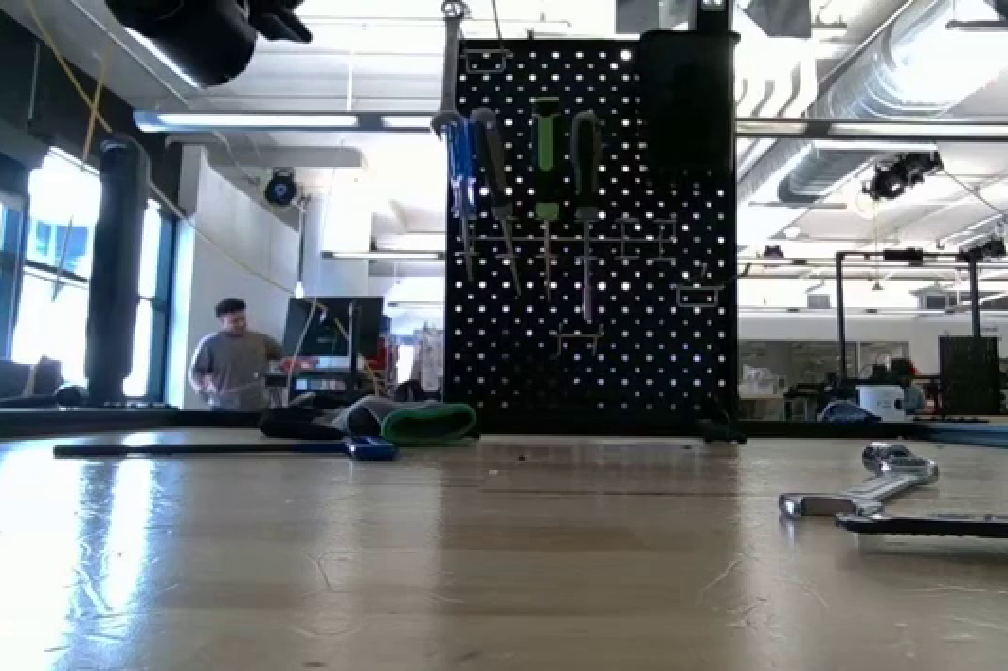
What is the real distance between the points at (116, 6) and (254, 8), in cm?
7.0
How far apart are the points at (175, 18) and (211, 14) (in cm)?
1.9
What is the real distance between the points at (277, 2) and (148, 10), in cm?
6.7
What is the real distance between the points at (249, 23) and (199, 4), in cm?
4.7
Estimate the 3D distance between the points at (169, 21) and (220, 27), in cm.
2.7
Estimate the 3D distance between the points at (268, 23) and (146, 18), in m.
0.063
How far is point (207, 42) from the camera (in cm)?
35.8
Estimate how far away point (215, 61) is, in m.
0.372
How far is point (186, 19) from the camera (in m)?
0.338
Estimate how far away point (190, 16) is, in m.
0.338
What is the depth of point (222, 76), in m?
0.386
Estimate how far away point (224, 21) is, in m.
0.359
